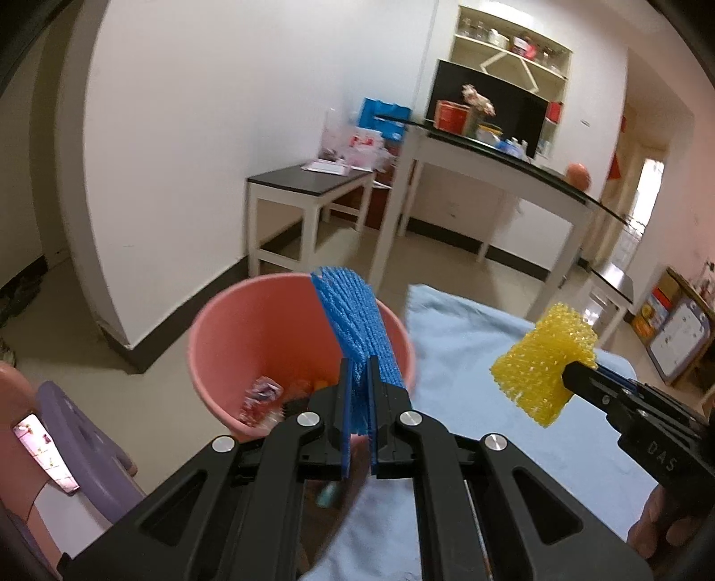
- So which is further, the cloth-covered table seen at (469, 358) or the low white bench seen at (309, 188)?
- The low white bench is the farther one.
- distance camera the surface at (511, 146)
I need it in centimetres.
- 90.0 centimetres from the camera.
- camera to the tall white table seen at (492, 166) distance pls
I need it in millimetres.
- The depth is 649 millimetres.
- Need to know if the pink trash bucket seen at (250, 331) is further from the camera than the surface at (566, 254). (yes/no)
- No
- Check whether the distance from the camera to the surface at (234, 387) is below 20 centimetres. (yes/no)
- No
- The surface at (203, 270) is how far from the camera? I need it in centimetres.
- 87.0 centimetres from the camera.
